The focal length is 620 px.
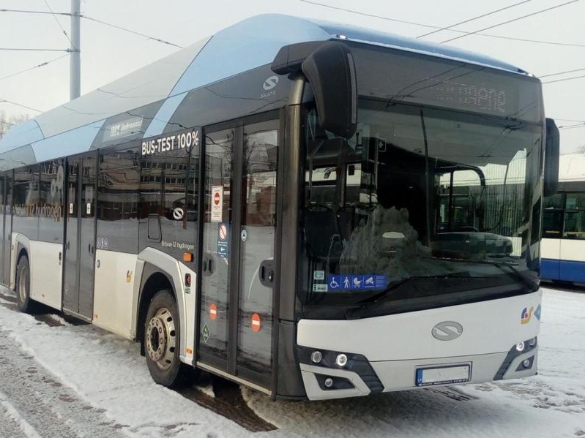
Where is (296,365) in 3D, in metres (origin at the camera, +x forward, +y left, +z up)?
(4.41, -0.03, -1.04)

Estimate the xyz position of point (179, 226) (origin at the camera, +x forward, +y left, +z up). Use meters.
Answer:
(6.00, 1.10, -0.07)

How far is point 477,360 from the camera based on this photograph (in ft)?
15.9

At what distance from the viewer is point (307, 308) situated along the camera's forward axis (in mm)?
4392

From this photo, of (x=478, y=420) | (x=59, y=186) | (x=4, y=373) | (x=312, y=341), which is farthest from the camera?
(x=59, y=186)

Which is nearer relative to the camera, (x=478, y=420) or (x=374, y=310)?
(x=374, y=310)

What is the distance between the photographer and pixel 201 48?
6.35 metres

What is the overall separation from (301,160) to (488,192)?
171cm

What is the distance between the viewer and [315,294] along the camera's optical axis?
4.38 m

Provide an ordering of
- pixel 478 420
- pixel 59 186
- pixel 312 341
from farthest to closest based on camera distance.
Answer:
pixel 59 186, pixel 478 420, pixel 312 341

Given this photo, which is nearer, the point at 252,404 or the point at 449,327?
the point at 449,327

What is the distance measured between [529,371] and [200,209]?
3176 millimetres

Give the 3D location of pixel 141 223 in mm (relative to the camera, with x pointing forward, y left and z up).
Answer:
(6814, 1669, -49)

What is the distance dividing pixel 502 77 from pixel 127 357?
17.4ft

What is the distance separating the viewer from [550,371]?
7.19 m

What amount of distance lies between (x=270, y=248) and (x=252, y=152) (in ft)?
2.72

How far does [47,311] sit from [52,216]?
237 cm

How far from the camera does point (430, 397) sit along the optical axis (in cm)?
610

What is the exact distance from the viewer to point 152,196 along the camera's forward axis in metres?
6.61

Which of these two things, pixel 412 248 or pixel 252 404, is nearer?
pixel 412 248

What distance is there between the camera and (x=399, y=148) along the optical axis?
461cm

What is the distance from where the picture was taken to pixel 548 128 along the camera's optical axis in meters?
5.76

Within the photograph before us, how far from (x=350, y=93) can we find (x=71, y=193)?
5907 mm
